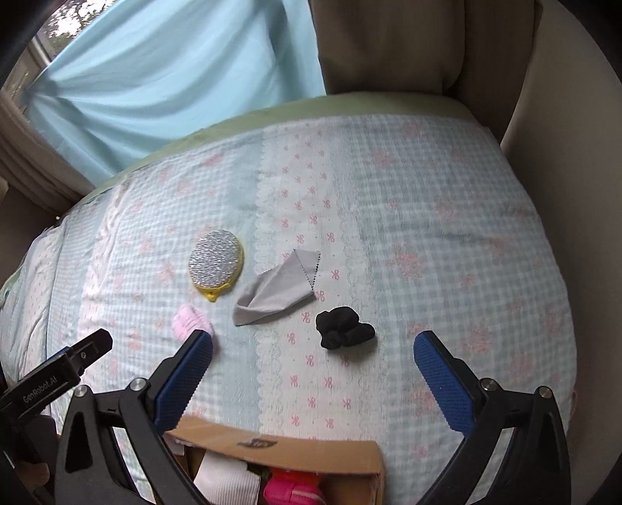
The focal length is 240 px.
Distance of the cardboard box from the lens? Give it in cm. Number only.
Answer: 16.9
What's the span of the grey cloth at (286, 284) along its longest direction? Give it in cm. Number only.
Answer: 15.4
